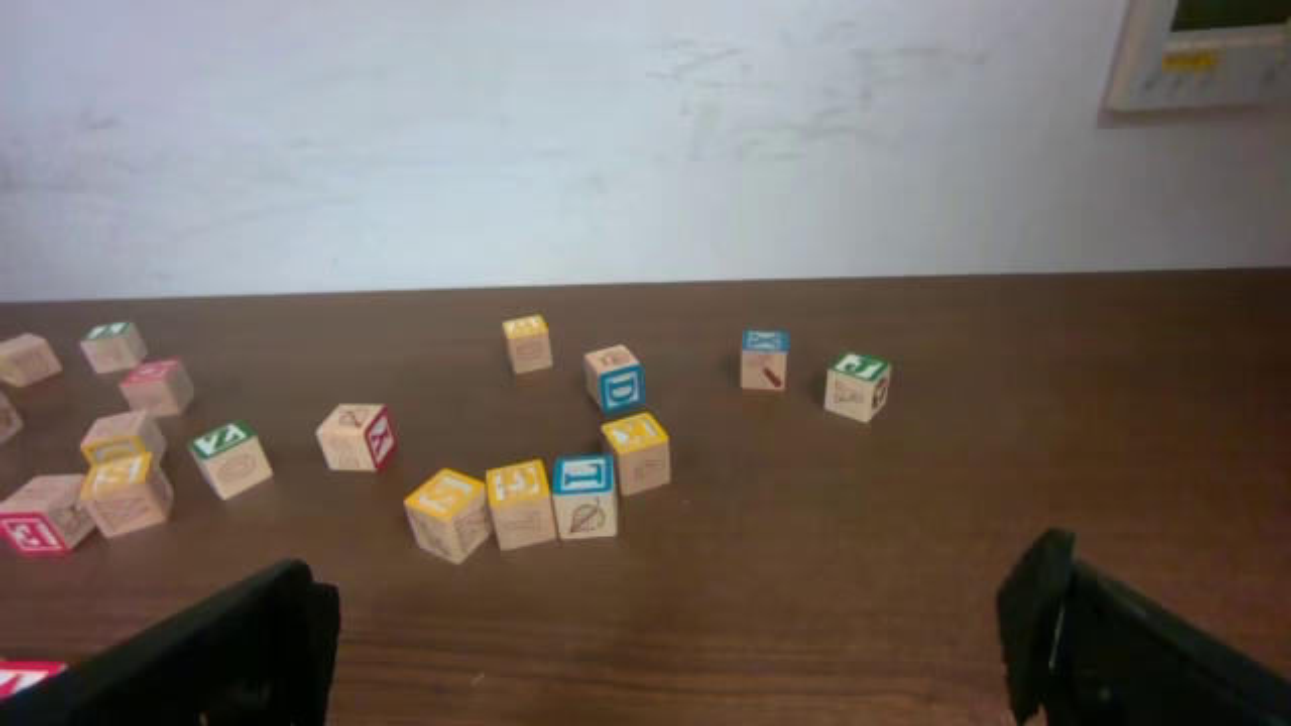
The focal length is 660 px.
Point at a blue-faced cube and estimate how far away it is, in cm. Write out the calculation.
Position in the image: (612, 366)
Edge pixels: (587, 386), (640, 373)
Apparent size = sqrt((640 - 587)^2 + (386 - 373)^2) = 55 px
Physical size ≈ 3.7 cm
Depth = focal length * physical size / apparent size = 660 * 3.7 / 55 = 44.4 cm
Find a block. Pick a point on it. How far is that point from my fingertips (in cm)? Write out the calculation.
Where the fingertips would meet: at (638, 601), depth ≈ 9.5 cm
Block: at (450, 521), depth ≈ 32.1 cm
Forward = object depth - fingertip depth = 32.1 - 9.5 = 22.6 cm
Right of the fingertips ≈ -9.3 cm
Down from the fingertips ≈ 4.4 cm
Distance = sqrt(forward^2 + right^2 + down^2) = sqrt(22.6^2 + (-9.3)^2 + 4.4^2) = 24.8 cm
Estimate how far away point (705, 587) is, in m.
0.310
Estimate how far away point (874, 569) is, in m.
0.313
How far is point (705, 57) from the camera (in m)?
0.538
